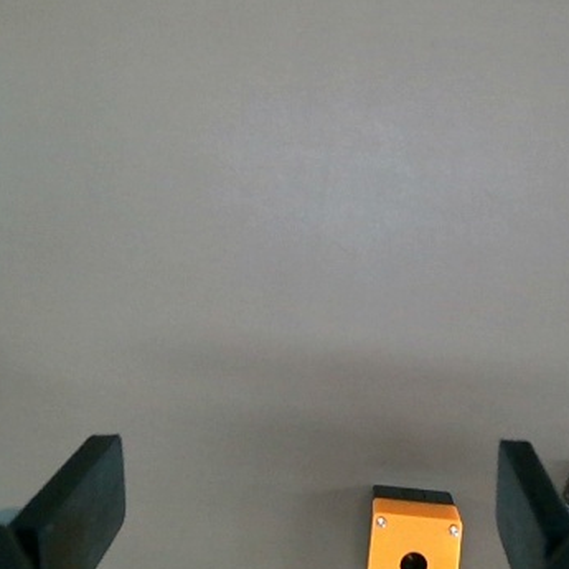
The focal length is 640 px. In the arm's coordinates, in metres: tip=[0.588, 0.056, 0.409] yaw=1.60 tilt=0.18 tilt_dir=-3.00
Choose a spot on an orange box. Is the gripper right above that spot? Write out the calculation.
Orange box: pixel (414, 541)
Going straight down, the gripper lands at: (353, 320)
Offset right in the image ≈ 0.048 m
Offset up in the image ≈ -0.176 m
Image right, in the arm's axes = (cos(yaw), sin(yaw)) = (cos(1.60), sin(1.60)) = (-0.029, 1.000)
Image up, in the arm's axes = (-sin(yaw), cos(yaw)) = (-1.000, -0.029)
Move = offset right · image right + offset up · image up = 0.048 · (-0.029, 1.000) + (-0.176) · (-1.000, -0.029) = (0.175, 0.053) m
New position = tip + move = (0.588, 0.056) + (0.175, 0.053) = (0.763, 0.109) m
Length of the move = √(0.175² + 0.053²) = 0.183 m
Lined up (within 0.02 m)? 0.183 ≥ 0.02, so no
